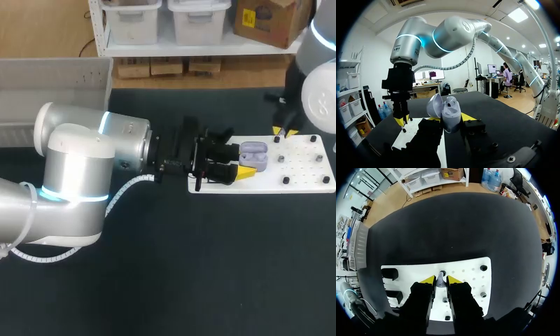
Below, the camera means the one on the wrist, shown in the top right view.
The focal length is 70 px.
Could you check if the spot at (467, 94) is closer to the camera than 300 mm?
Nope
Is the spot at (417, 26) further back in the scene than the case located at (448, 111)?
Yep
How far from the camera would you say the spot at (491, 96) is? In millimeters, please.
Roughly 2261 mm
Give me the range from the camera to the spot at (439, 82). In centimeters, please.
Roughly 228.9 cm
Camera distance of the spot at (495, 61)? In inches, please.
Roughly 113.2 in
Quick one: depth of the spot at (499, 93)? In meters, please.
Roughly 2.490 m
